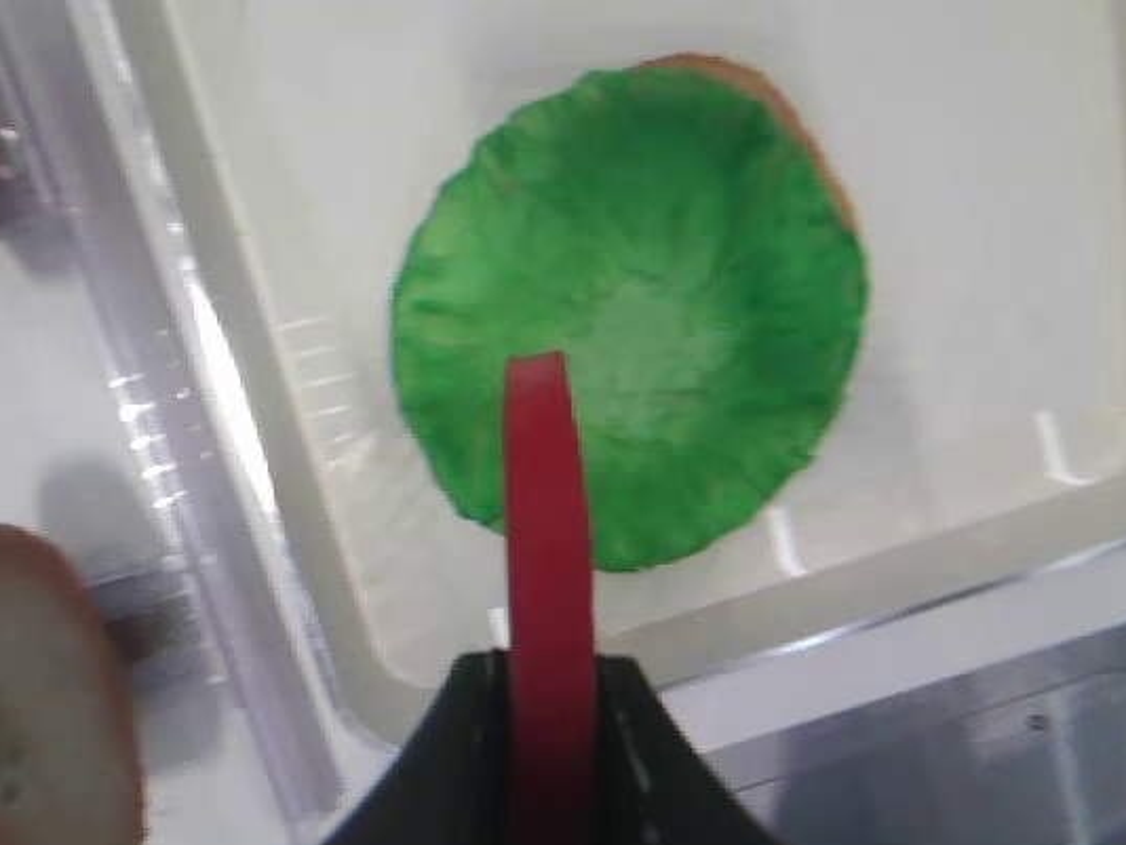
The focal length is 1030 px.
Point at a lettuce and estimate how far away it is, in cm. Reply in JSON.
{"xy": [652, 317], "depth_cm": 25.9}
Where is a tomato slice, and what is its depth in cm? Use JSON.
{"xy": [542, 551], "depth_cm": 10.2}
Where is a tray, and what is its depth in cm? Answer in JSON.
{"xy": [1044, 253], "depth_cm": 28.1}
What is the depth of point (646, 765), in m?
0.09
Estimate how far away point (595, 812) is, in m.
0.10
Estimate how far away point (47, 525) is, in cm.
28.2
